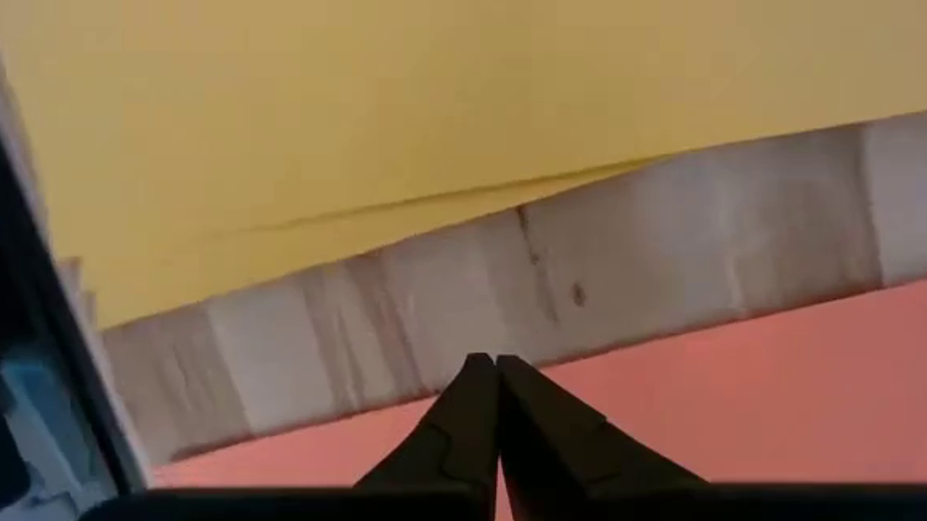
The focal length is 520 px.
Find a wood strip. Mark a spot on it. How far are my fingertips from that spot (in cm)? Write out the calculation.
Where the fingertips would meet: at (501, 378), depth ≈ 10.9 cm
Wood strip: at (585, 274), depth ≈ 12.9 cm
Ahead = object depth - fingertip depth = 12.9 - 10.9 = 2.0 cm
Right of the fingertips ≈ 2.3 cm
Down from the fingertips ≈ -2.2 cm
Distance = √(ahead² + right² + down²) = √(2.0² + 2.3² + (-2.2)²) = 3.8 cm
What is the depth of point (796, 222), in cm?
11.5
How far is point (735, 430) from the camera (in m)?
0.128
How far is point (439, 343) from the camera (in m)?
0.142
